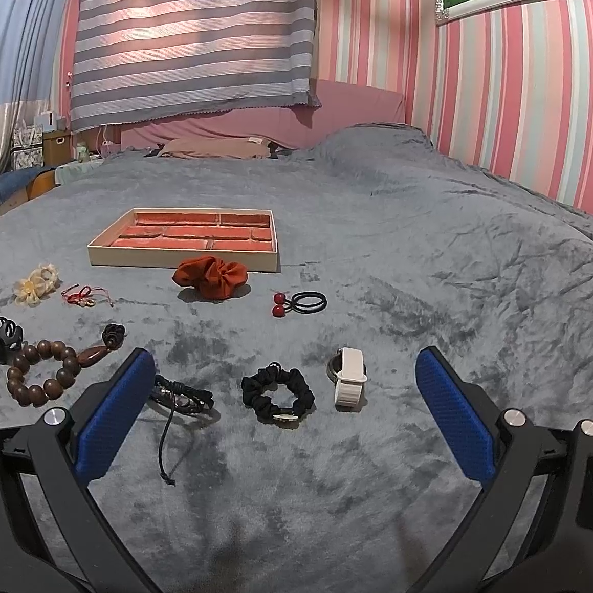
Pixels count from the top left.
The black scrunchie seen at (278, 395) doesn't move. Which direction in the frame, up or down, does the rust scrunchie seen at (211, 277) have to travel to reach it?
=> Down
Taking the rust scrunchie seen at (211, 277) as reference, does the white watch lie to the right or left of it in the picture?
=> Right
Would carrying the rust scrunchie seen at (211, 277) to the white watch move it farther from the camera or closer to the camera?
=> Closer
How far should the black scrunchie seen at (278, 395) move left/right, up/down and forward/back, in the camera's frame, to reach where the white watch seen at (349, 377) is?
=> 6.6 centimetres to the right / 2.2 centimetres up / 1.3 centimetres back
